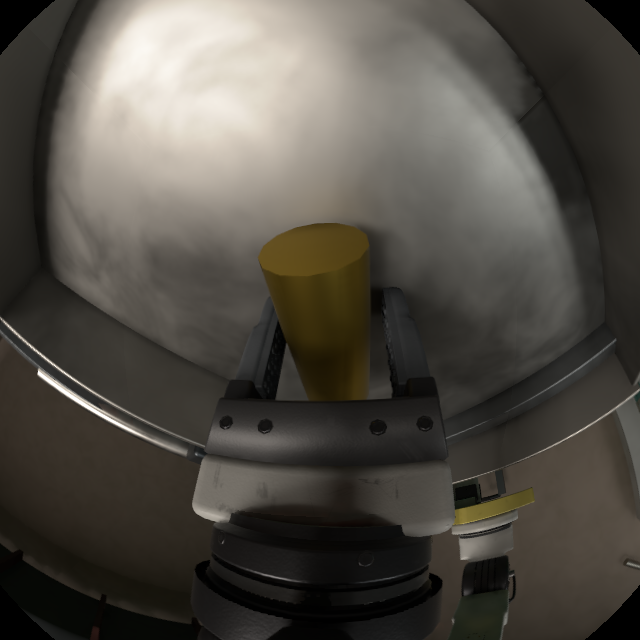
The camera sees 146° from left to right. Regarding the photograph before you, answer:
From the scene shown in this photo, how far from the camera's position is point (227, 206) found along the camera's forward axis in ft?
0.31

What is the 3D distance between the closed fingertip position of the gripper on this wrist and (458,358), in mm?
102

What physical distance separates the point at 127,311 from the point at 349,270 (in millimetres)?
168

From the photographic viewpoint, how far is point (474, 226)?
9.2 cm

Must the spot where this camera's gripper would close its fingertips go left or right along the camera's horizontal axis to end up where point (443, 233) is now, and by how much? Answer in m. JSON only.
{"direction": "right", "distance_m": 0.047}

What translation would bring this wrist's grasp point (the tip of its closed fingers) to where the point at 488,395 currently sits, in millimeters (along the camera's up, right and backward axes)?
(-82, 156, -67)

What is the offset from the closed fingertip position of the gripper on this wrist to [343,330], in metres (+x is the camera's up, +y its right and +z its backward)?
(-0.013, 0.001, 0.040)

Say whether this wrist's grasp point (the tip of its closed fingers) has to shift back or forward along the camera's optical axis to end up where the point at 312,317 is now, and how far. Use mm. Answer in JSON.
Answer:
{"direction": "back", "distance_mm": 46}

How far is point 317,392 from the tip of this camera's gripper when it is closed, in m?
0.05

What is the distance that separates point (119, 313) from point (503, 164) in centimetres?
25.1

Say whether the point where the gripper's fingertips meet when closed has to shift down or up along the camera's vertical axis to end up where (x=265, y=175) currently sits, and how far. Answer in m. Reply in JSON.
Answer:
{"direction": "up", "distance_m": 0.048}

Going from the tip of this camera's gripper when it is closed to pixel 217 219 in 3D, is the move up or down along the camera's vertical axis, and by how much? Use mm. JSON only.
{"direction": "up", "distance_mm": 36}

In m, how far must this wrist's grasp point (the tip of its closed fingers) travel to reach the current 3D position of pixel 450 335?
0.08

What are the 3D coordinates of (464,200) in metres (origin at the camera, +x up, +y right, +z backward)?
(0.050, 0.061, -0.085)

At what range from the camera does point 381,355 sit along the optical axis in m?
0.16

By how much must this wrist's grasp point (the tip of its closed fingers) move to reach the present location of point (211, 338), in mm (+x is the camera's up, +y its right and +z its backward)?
(-22, -82, -30)

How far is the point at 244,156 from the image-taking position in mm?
80

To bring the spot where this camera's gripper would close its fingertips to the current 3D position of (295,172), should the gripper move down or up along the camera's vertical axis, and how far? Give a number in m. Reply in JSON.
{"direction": "up", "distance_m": 0.048}

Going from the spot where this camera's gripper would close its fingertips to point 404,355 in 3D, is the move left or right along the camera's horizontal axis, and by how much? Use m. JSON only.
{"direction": "right", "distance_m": 0.024}

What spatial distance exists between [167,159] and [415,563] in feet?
0.51
